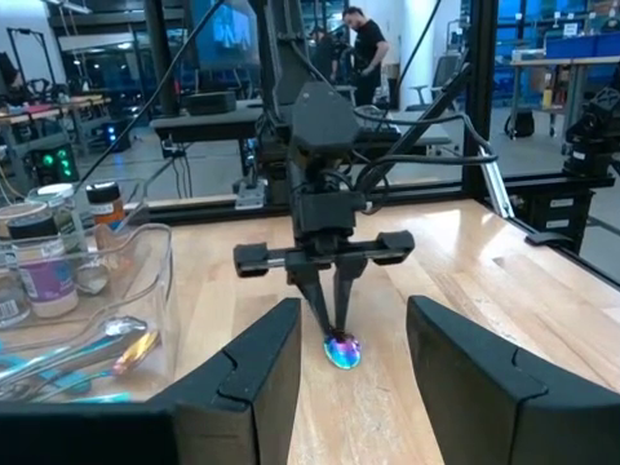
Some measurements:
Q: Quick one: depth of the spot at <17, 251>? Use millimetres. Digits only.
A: 444
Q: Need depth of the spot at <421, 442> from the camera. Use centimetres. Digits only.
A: 29.0
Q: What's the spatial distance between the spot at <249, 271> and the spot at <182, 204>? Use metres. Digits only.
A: 0.439
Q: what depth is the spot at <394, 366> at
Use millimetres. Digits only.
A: 366
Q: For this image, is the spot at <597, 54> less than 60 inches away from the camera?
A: No.
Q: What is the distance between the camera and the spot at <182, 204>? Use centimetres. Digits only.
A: 82.1
